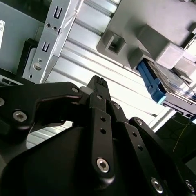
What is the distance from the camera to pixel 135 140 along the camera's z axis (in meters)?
0.09

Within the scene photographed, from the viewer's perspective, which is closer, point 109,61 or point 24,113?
point 24,113

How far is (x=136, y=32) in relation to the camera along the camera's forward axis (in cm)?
32.5

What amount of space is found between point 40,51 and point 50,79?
8.68 inches

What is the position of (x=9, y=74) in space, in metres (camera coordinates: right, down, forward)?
(-0.115, -0.030, 0.200)

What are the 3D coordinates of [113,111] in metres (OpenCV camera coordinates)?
(0.011, 0.010, 0.119)

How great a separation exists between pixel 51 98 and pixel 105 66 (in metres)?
0.29

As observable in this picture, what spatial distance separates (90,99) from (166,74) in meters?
0.23

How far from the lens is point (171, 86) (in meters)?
0.25

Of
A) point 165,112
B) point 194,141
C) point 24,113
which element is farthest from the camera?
point 194,141

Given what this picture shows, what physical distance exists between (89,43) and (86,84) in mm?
101

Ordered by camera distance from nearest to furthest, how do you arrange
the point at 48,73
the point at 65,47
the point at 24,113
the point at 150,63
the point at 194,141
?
the point at 24,113 → the point at 48,73 → the point at 150,63 → the point at 65,47 → the point at 194,141

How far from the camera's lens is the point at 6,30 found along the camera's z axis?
0.577 feet

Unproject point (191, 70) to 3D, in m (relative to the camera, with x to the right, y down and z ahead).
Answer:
(0.205, -0.060, 0.370)

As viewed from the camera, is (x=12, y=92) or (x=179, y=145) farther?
(x=179, y=145)

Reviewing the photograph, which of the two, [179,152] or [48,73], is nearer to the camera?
[48,73]

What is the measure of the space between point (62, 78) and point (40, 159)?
1.113 ft

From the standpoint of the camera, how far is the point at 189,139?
1.66 m

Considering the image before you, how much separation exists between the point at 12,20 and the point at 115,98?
29.9cm

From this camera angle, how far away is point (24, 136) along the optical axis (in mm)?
70

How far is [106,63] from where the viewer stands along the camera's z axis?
36.9 cm

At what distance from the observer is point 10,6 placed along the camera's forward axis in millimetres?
163

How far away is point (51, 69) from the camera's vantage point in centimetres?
29.2
